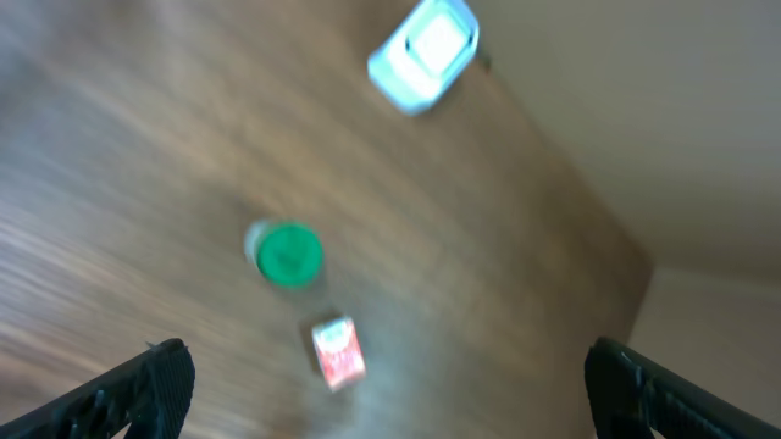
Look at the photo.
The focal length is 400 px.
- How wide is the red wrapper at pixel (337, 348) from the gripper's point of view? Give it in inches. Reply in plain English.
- To grasp the red wrapper at pixel (337, 348), the gripper must open about 2.1 in.
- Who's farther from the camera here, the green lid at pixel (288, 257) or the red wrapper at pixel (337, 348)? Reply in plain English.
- Given the green lid at pixel (288, 257) and the red wrapper at pixel (337, 348), the farther one from the lens is the red wrapper.
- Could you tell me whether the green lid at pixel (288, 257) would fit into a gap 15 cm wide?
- yes
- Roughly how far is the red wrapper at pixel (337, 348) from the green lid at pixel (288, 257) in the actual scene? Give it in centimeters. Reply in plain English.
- Between the red wrapper at pixel (337, 348) and the green lid at pixel (288, 257), the distance is 15.8 cm.
